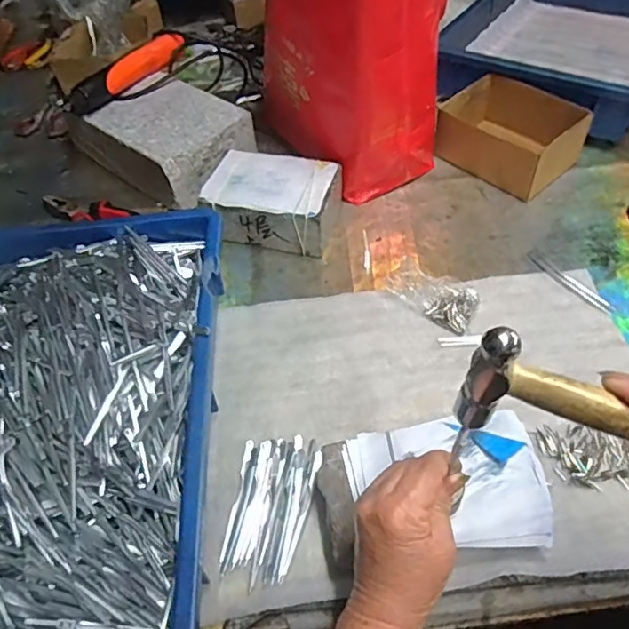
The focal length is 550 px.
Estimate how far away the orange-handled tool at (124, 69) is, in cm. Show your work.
Edge pixels: (67, 109), (184, 37)
Actual size across the view ≈ 18.6 cm
Size in pixels = sqrt((184 - 67)^2 + (109 - 37)^2) = 137 px
Distance from the camera = focal length * actual size / size in pixels = 550 * 18.6 / 137 = 74.7 cm
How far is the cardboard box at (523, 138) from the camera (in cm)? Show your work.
Edge pixels: (438, 107), (576, 163)
Actual size across the view ≈ 19.2 cm
Size in pixels = sqrt((576 - 438)^2 + (163 - 107)^2) = 149 px
Distance from the camera = focal length * actual size / size in pixels = 550 * 19.2 / 149 = 70.9 cm
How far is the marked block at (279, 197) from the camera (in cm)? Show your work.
Edge pixels: (201, 188), (338, 214)
Actual size across the view ≈ 16.9 cm
Size in pixels = sqrt((338 - 201)^2 + (214 - 188)^2) = 139 px
Distance from the camera = focal length * actual size / size in pixels = 550 * 16.9 / 139 = 66.9 cm
